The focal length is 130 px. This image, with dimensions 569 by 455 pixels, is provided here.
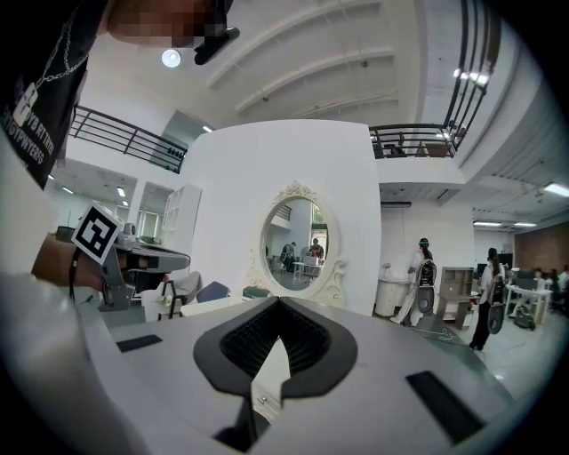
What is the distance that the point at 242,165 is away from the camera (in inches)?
48.53

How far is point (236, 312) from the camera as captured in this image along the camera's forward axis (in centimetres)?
8.1

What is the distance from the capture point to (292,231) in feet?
2.789

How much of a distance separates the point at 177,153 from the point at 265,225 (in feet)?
13.670

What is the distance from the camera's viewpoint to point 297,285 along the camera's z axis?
762 mm

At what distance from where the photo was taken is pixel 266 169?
1.034m

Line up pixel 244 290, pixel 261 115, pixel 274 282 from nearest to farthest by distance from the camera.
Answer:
pixel 244 290 < pixel 274 282 < pixel 261 115

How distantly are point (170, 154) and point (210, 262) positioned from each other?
387.4cm

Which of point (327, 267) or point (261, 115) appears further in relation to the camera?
point (261, 115)

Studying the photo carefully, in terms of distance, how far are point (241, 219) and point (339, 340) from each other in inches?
43.83

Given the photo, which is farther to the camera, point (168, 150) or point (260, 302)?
point (168, 150)

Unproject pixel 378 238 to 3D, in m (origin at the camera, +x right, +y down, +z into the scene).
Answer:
(0.464, 0.040, 0.570)

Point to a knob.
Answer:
(260, 400)

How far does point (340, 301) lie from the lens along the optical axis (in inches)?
22.81

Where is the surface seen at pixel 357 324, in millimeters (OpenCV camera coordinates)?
(43, 54, 62)

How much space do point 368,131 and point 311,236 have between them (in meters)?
0.773

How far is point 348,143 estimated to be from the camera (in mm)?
711

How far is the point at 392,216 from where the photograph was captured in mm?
2541
